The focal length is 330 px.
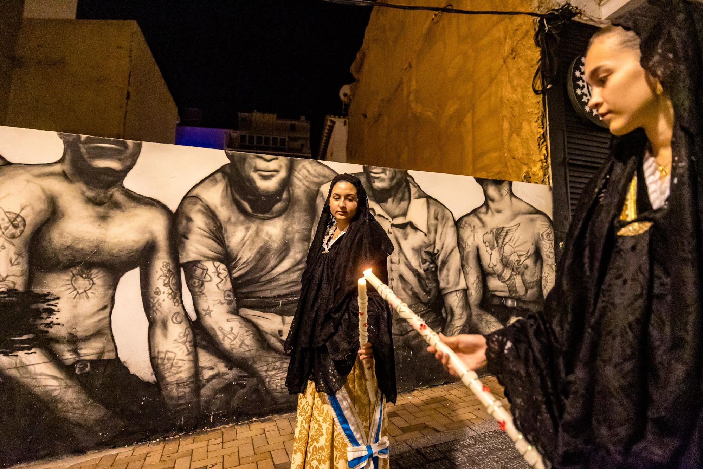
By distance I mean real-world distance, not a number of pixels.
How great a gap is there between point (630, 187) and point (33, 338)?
443cm

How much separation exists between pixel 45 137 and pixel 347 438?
3776mm

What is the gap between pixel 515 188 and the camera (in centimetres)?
495

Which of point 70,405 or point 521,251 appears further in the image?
point 521,251

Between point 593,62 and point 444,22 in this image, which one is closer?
point 593,62

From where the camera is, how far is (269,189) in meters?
3.94

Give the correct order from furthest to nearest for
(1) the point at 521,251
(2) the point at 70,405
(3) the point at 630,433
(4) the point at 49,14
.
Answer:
(4) the point at 49,14 > (1) the point at 521,251 > (2) the point at 70,405 > (3) the point at 630,433

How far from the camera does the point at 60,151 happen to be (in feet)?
10.5

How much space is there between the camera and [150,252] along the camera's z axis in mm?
3457

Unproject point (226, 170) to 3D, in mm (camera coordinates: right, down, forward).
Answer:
(-1426, -728, 3795)

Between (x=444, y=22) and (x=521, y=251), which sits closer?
(x=521, y=251)

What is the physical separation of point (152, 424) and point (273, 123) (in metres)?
26.2

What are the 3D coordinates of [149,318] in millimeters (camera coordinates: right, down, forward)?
(-2067, 862, 3406)

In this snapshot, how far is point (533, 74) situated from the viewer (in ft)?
16.4

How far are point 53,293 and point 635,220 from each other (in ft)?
14.0

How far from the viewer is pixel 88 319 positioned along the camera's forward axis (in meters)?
3.21

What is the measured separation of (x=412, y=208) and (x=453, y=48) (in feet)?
13.5

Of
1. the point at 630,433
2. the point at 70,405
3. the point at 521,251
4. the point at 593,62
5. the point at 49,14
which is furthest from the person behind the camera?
the point at 49,14

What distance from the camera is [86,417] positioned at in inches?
124

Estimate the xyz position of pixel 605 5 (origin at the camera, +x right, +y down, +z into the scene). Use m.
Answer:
(3.86, -3.49, 5.08)

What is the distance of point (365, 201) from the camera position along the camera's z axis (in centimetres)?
255

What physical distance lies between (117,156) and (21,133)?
756 millimetres

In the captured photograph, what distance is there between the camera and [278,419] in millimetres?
3711
